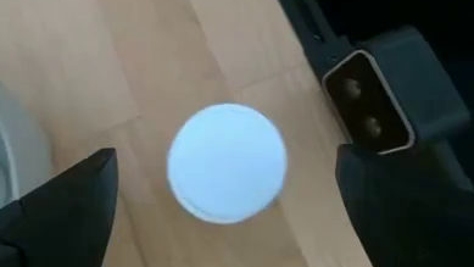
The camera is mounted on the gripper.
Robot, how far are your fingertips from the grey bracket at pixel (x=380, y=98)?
0.071 metres
